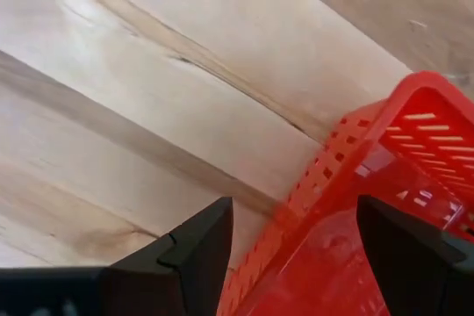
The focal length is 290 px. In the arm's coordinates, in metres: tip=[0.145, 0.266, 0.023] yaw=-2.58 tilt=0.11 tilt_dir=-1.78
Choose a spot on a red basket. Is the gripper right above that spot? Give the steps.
Red basket: pixel (417, 152)
Spot straight below the gripper: (293, 193)
Gap right in the picture ~ 0.057 m
Gap up in the picture ~ 0.016 m
Picture right, in the arm's axes = (cos(yaw), sin(yaw)) = (cos(-2.58), sin(-2.58)) = (-0.846, -0.533)
Picture up, in the arm's axes = (-sin(yaw), cos(yaw)) = (0.533, -0.846)
Move = gap right * picture right + gap up * picture up = 0.057 * (-0.846, -0.533) + 0.016 * (0.533, -0.846) = (-0.040, -0.044) m
New position = tip + move = (0.145, 0.266) + (-0.040, -0.044) = (0.105, 0.222) m
Length of the move = sqrt((-0.040)**2 + (-0.044)**2) = 0.059 m
Lined up (within 0.02 m)? 0.059 >= 0.02, so no
